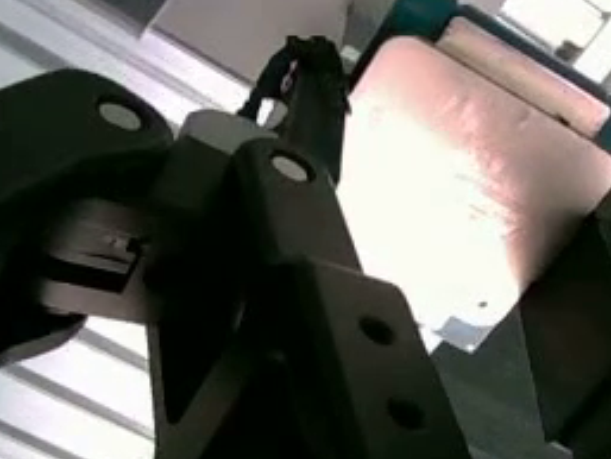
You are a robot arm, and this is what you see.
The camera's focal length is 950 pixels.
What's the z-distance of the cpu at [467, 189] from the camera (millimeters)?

roughly 147 millimeters

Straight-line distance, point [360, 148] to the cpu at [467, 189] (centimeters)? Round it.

roughly 2 centimeters

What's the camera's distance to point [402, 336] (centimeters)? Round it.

roughly 9 centimeters

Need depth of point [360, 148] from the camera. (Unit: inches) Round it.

roughly 6 inches

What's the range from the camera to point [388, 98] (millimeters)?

roughly 140 millimeters

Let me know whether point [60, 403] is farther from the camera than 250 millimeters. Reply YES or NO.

YES

